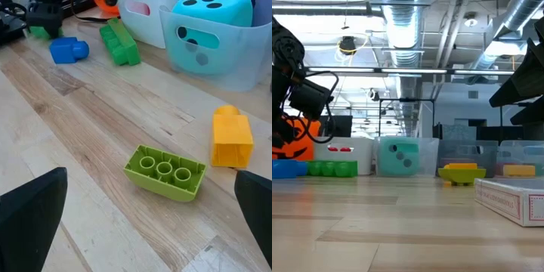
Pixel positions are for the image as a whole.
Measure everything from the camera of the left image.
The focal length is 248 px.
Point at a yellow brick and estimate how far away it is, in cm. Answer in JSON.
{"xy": [231, 136], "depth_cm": 20.9}
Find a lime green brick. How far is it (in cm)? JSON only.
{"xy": [165, 173], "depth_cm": 20.2}
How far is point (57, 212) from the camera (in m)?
0.097
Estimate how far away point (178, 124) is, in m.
0.275
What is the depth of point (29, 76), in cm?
40.3
